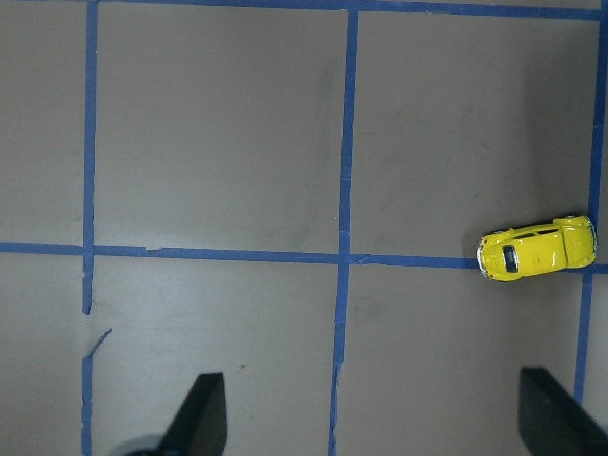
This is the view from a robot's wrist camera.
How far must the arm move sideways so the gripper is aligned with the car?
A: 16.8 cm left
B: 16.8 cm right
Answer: B
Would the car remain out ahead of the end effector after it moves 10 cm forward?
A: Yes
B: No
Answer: A
